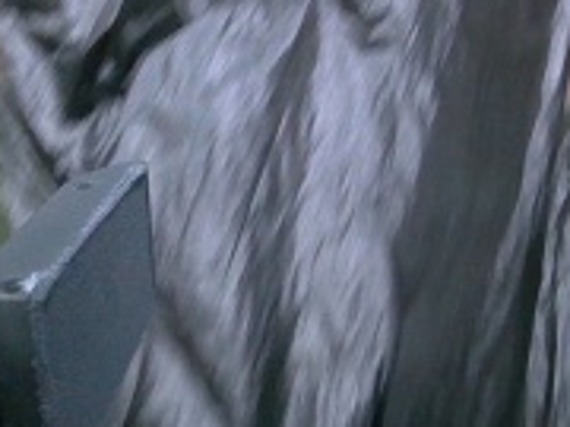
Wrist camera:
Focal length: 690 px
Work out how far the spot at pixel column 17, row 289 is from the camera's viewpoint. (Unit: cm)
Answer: 7.1 cm
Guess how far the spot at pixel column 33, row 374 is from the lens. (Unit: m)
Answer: 0.071 m
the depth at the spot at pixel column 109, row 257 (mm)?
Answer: 88 mm
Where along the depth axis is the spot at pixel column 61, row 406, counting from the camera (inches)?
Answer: 3.0 in
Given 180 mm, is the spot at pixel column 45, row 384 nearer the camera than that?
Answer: yes
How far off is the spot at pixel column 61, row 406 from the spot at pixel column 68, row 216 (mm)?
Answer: 23 mm
